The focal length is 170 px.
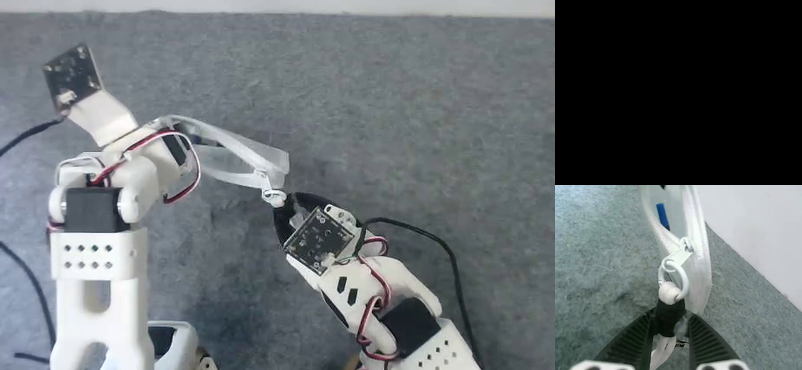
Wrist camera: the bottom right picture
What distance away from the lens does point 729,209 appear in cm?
46.5

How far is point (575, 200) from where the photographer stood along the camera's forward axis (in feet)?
1.15

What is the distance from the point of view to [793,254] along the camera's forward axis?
1.298 feet

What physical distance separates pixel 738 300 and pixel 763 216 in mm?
216

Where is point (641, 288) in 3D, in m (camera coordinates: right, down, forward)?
(-0.066, 0.017, 0.282)

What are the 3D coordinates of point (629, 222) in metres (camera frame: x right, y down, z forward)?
(-0.113, -0.117, 0.370)

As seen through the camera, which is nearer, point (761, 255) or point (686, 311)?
point (686, 311)

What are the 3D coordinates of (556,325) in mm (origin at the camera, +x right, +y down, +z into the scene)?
(-149, 57, 205)

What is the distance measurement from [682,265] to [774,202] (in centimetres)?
37.6

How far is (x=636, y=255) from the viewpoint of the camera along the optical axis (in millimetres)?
321

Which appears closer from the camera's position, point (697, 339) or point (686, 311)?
point (697, 339)

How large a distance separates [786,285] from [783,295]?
25 mm

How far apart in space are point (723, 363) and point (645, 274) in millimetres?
245

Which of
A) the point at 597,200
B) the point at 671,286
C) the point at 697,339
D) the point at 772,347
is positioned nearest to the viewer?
the point at 697,339

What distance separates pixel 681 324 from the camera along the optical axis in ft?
0.40

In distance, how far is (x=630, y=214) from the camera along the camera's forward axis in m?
0.39

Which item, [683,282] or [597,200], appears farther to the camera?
[597,200]

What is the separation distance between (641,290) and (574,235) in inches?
5.89

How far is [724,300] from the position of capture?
0.34 metres

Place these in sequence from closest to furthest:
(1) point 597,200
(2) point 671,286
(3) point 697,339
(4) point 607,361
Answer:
1. (4) point 607,361
2. (3) point 697,339
3. (2) point 671,286
4. (1) point 597,200

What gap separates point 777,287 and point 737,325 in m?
0.20

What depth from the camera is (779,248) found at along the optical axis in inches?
16.24

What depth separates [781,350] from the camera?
0.32 m
